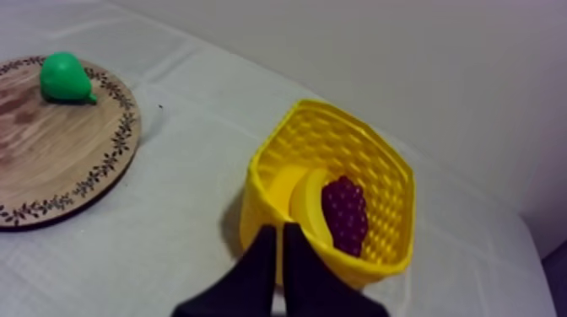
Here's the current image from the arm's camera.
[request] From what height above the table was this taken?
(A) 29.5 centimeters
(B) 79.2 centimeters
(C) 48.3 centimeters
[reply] A
